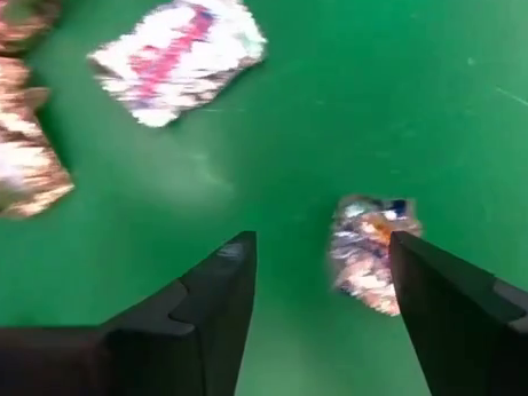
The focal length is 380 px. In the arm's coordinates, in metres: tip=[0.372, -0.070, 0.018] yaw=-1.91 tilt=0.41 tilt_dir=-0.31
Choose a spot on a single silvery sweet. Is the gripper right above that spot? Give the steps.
Single silvery sweet: at (368, 251)
Going straight down, the gripper lands at: (329, 246)
Error right in the picture ≈ 0.013 m
Error up in the picture ≈ -0.001 m
Picture right, in the arm's axes = (cos(yaw), sin(yaw)) = (cos(-1.91), sin(-1.91)) = (-0.333, -0.943)
Picture up, in the arm's axes = (-sin(yaw), cos(yaw)) = (0.943, -0.333)
Move = error right * picture right + error up * picture up = 0.013 * (-0.333, -0.943) + (-0.001) * (0.943, -0.333) = (-0.005, -0.012) m
Goal = tip + move = (0.372, -0.070) + (-0.005, -0.012) = (0.367, -0.082) m
Distance to move = sqrt((-0.005)^2 + (-0.012)^2) = 0.013 m
Lined up (within 0.02 m)? 0.013 < 0.02, so yes
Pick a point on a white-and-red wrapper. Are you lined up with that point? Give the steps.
White-and-red wrapper: at (180, 53)
Going straight down, the gripper lands at: (329, 246)
Error right in the picture ≈ -0.049 m
Error up in the picture ≈ 0.064 m
Picture right, in the arm's axes = (cos(yaw), sin(yaw)) = (cos(-1.91), sin(-1.91)) = (-0.333, -0.943)
Picture up, in the arm's axes = (-sin(yaw), cos(yaw)) = (0.943, -0.333)
Move = error right * picture right + error up * picture up = -0.049 * (-0.333, -0.943) + 0.064 * (0.943, -0.333) = (0.077, 0.025) m
Goal = tip + move = (0.372, -0.070) + (0.077, 0.025) = (0.449, -0.045) m
Distance to move = sqrt(0.077^2 + 0.025^2) = 0.081 m
Lined up (within 0.02 m)? 0.081 >= 0.02, so no
